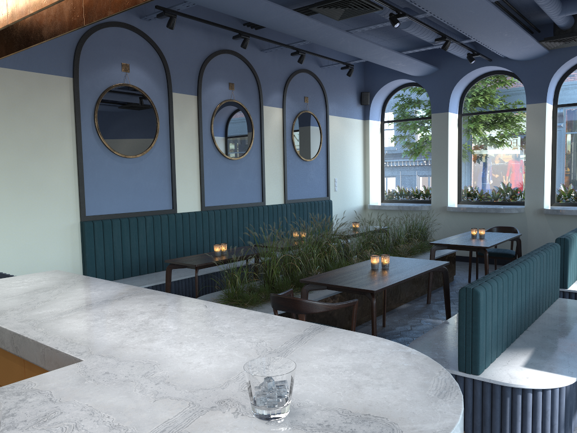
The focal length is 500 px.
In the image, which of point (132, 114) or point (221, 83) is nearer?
point (132, 114)

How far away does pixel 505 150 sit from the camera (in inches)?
349

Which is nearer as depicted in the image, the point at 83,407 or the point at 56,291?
the point at 83,407

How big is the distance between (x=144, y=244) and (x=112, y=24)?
2.54m

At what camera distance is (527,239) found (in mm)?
8287

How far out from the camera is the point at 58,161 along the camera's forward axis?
522cm

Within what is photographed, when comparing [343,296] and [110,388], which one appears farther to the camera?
[343,296]

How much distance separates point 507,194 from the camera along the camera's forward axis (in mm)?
8898

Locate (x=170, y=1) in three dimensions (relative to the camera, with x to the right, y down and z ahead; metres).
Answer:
(-1.48, -2.69, 6.25)

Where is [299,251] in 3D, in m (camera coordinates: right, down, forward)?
(0.11, 0.36, 5.05)

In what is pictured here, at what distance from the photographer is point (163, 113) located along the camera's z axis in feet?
20.4

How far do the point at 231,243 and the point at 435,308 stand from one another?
291 centimetres

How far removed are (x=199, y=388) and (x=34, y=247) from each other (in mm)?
4534

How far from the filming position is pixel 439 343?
11.1ft

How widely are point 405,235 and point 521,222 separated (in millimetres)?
2747

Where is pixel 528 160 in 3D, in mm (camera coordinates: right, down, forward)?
(3931, -919, 8192)

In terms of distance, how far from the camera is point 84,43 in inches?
212

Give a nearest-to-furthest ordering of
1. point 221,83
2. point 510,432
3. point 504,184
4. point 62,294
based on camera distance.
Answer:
point 62,294, point 510,432, point 221,83, point 504,184

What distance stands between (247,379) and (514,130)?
29.3 ft

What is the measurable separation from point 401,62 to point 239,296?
5.37m

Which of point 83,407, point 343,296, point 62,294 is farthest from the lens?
point 343,296

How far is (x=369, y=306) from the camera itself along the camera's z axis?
5.42 m

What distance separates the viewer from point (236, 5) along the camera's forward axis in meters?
5.25
